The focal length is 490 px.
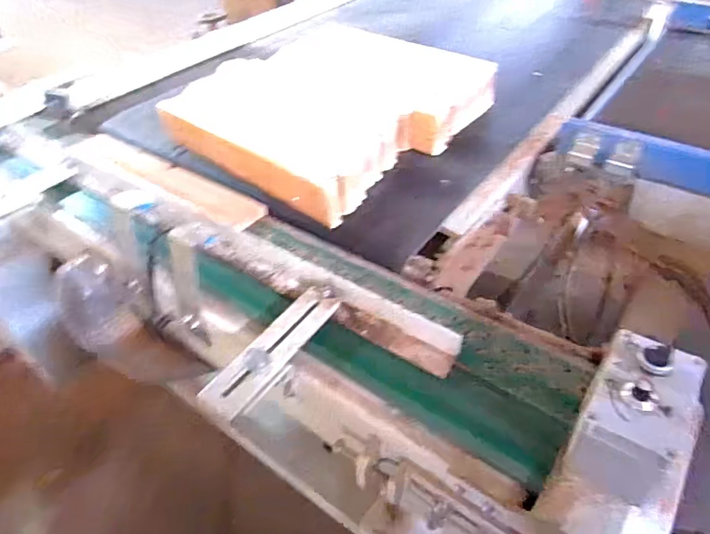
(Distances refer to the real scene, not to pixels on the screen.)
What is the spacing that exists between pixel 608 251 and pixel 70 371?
4.793ft

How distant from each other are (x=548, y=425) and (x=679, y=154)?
0.549m

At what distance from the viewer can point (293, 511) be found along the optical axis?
4.131 ft

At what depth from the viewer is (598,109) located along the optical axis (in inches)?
41.05

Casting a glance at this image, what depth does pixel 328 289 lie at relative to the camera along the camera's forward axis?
2.115 ft

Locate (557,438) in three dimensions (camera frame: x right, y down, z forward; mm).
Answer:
(210, 177, 510)

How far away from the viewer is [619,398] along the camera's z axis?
1.436 ft

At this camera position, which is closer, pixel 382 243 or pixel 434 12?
pixel 382 243

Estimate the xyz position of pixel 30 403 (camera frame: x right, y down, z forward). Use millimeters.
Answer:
(-950, 399, 1442)

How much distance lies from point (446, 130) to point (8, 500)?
4.894ft

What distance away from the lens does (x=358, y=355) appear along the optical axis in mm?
605

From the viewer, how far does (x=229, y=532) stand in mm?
1251

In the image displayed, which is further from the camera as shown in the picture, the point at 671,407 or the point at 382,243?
the point at 382,243

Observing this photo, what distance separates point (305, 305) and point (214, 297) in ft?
0.435

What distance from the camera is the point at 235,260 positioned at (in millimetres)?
733

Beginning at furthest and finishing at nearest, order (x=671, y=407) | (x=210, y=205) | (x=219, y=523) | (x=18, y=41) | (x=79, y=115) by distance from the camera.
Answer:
(x=18, y=41), (x=219, y=523), (x=79, y=115), (x=210, y=205), (x=671, y=407)

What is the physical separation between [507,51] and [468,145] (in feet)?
1.971

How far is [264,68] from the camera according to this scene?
1.072 meters

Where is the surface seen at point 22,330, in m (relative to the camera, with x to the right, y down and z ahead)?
(-0.883, 0.167, 1.306)

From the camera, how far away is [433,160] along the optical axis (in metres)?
0.898

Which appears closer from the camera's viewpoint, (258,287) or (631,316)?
(258,287)

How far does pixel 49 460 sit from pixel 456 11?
1.774 metres

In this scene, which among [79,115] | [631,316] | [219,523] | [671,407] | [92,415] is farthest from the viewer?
[92,415]
